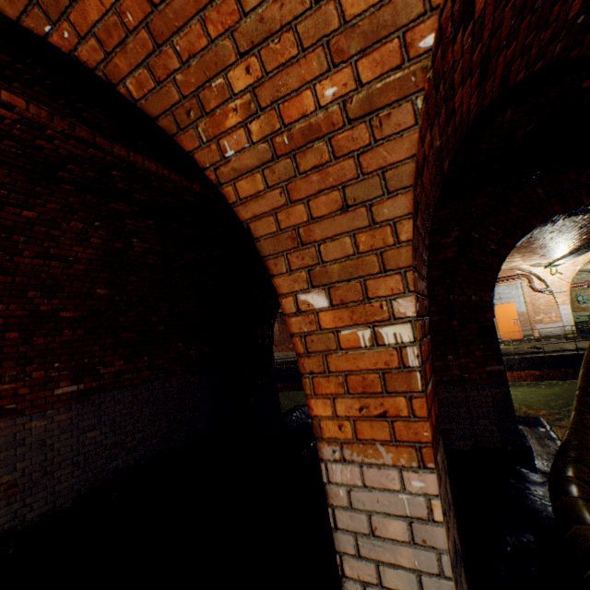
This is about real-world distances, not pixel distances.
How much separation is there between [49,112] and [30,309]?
278cm

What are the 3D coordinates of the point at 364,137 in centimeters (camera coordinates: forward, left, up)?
(107, -25, 57)

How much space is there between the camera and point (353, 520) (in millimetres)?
1214

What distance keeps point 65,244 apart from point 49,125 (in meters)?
1.98

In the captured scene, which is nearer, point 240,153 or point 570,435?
point 240,153

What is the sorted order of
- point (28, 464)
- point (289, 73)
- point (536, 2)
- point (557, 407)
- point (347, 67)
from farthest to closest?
point (557, 407)
point (28, 464)
point (536, 2)
point (289, 73)
point (347, 67)

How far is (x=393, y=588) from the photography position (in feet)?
3.72

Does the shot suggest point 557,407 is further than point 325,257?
Yes

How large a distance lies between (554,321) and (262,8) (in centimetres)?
2101

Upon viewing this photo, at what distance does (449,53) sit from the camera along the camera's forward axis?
108 cm

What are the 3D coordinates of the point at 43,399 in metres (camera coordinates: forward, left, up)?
(4.08, 3.47, -1.45)

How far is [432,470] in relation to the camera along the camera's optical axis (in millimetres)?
1079

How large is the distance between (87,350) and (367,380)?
4945 mm

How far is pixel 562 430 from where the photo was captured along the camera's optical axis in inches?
555

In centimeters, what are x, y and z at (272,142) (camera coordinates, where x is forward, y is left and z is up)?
(120, 9, 62)

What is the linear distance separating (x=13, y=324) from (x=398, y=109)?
16.4 ft

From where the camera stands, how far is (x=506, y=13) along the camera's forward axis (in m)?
1.39

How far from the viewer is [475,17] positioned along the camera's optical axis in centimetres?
116

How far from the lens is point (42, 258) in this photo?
149 inches

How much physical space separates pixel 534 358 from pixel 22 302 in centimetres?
1914

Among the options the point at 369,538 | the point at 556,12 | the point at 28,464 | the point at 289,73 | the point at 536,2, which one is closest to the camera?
the point at 289,73

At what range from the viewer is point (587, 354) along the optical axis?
17.5 ft

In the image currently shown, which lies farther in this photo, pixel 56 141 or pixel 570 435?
pixel 570 435
